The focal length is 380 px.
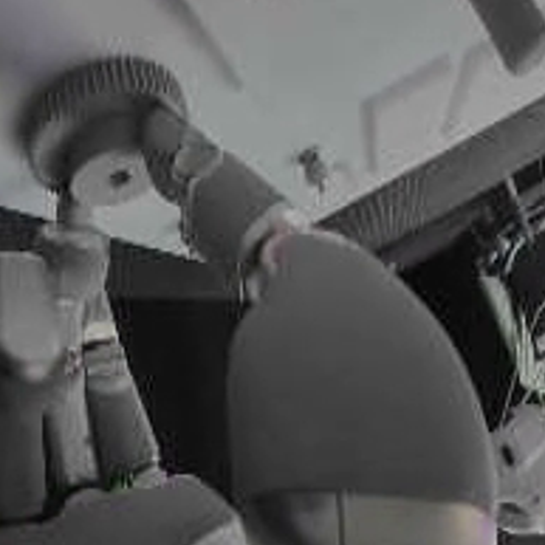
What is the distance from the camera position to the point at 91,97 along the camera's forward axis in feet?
0.330

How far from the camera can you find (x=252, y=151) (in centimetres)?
19.5

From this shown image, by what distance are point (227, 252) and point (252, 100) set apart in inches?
3.30

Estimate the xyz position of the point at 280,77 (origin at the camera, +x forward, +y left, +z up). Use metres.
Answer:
(0.129, -0.005, 0.055)

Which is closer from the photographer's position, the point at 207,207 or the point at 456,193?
the point at 207,207

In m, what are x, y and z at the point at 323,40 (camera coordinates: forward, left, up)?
(0.122, -0.020, 0.062)

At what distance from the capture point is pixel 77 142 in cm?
11.0

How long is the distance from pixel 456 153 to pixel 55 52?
39.3 centimetres

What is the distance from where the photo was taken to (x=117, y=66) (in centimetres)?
10.3

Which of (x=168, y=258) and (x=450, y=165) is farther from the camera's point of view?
(x=450, y=165)

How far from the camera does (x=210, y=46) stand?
0.116 meters

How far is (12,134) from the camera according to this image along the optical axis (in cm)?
10.5

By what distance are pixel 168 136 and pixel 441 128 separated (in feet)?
0.782

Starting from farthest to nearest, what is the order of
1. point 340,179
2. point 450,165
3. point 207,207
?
1. point 450,165
2. point 340,179
3. point 207,207

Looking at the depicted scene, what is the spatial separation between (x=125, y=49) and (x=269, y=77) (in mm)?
50

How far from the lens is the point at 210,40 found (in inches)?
4.50

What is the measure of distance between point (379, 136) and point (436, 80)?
0.047 m

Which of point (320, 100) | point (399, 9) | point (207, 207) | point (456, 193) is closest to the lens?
point (207, 207)

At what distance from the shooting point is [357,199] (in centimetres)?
37.2

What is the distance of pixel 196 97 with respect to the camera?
5.41 inches

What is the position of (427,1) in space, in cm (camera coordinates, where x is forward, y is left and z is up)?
(12.4, -6.1, 7.7)

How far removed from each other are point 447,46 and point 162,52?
140mm
